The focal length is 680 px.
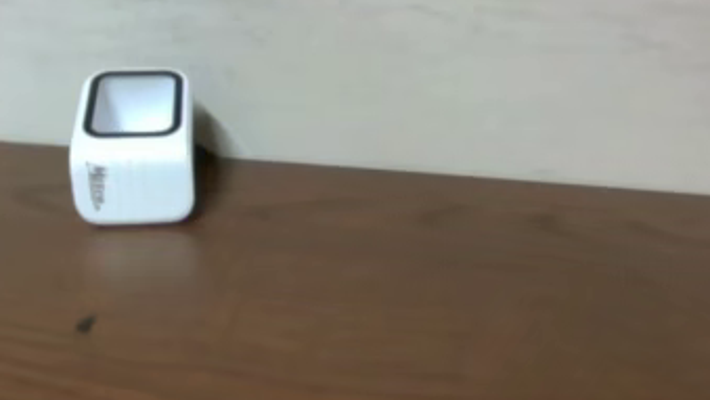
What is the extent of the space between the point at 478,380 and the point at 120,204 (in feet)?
0.944

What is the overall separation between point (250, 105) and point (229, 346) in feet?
0.943

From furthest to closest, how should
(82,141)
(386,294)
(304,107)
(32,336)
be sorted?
1. (304,107)
2. (82,141)
3. (386,294)
4. (32,336)

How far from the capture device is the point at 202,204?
54.9 cm

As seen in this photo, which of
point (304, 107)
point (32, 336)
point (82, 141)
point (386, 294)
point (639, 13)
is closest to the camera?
point (32, 336)

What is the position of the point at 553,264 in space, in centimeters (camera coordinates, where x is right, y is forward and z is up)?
(14.1, 48.5, -4.7)

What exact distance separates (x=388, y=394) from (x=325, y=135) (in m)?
0.314

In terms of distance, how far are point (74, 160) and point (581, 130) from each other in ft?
1.342

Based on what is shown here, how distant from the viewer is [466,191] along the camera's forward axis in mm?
591

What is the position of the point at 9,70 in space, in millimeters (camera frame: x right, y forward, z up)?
(-318, 626, 119)

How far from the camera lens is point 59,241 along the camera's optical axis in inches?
19.01

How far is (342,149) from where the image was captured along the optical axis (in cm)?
62.4

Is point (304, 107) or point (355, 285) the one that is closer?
point (355, 285)

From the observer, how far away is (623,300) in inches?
17.56

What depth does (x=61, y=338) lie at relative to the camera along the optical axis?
1.262 feet

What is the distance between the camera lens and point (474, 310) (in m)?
0.428

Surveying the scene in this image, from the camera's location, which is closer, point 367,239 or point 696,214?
point 367,239

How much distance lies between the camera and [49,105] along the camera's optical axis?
635 millimetres

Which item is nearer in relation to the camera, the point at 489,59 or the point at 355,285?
the point at 355,285

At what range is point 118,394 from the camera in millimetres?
343

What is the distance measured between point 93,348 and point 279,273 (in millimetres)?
132

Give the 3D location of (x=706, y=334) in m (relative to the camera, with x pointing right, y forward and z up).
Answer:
(0.215, 0.416, -0.083)

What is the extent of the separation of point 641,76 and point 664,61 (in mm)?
20
